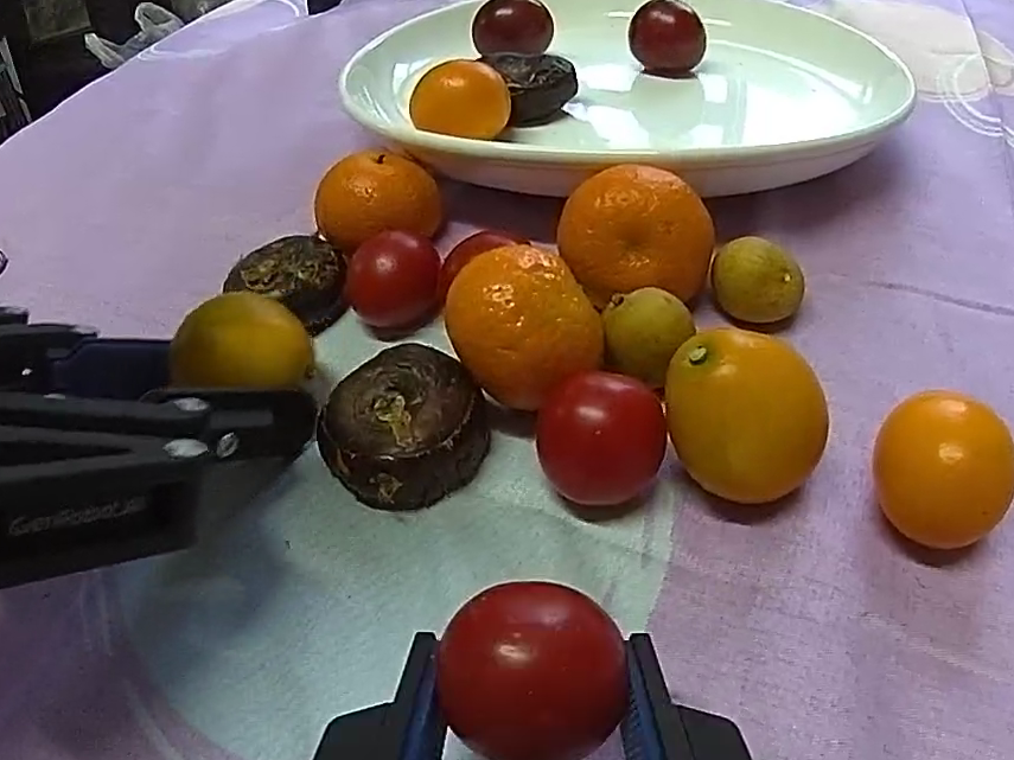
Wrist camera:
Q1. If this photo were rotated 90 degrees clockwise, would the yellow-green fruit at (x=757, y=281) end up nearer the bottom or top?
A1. bottom

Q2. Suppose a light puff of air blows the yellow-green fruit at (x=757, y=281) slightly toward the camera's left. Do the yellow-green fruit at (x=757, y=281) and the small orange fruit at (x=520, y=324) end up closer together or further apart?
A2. closer together

